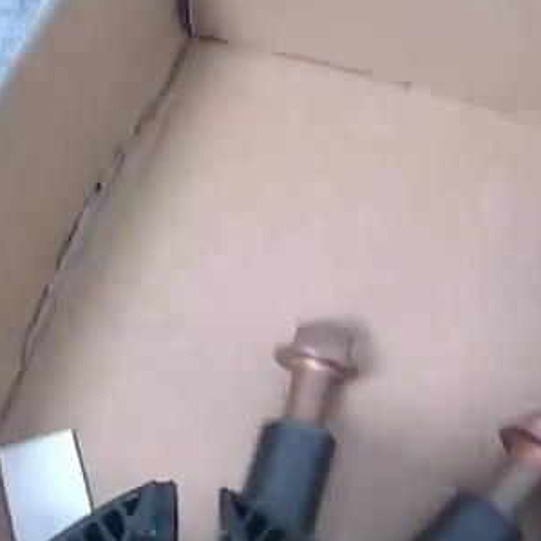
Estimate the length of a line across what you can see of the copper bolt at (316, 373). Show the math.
Actual size ≈ 2.5 cm
Edge pixels: (316, 322), (316, 424)
Apparent size = 424 − 322 = 102 px
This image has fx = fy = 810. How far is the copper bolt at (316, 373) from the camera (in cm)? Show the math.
Distance = focal length × actual size ÷ apparent size = 810 × 2.5 ÷ 102 = 19.9 cm
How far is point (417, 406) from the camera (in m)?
0.199
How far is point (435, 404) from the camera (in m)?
0.199
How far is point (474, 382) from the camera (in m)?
0.201
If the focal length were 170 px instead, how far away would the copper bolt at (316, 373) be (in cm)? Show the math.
Distance = focal length × actual size ÷ apparent size = 170 × 2.5 ÷ 102 = 4.2 cm
